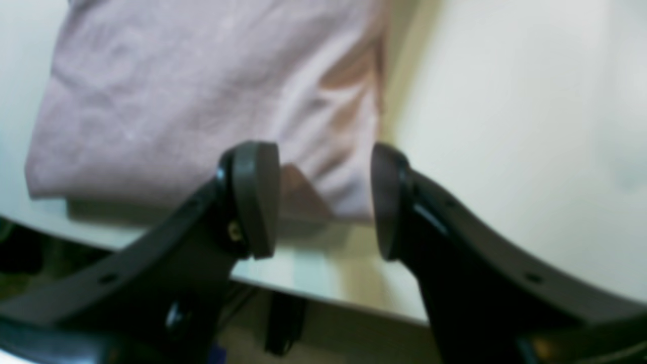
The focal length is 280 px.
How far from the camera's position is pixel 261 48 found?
13.1cm

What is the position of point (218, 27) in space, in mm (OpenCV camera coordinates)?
(-53, -78, 138)

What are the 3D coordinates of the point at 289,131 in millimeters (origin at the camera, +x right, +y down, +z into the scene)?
(-16, -23, 127)

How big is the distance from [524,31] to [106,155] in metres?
0.23

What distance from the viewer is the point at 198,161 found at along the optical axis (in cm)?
13.6

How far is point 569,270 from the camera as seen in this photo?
15.3cm

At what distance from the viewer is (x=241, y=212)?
0.08m

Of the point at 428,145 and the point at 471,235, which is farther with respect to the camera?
the point at 428,145

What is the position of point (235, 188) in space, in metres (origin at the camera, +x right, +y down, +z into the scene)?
(-0.026, 0.002, 0.081)

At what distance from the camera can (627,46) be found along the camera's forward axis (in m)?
0.14

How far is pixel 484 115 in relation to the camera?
15.2 centimetres

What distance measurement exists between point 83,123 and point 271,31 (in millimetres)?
110

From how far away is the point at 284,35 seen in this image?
0.424ft

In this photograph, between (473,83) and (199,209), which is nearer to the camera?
(199,209)

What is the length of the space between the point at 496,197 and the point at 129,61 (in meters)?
0.21

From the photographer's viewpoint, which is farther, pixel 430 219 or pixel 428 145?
pixel 428 145

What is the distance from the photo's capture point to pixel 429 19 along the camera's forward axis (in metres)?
0.15

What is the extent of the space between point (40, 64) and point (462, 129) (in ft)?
0.88

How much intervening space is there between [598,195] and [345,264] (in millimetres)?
144

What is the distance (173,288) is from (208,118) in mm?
93

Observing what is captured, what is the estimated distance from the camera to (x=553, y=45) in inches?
5.77
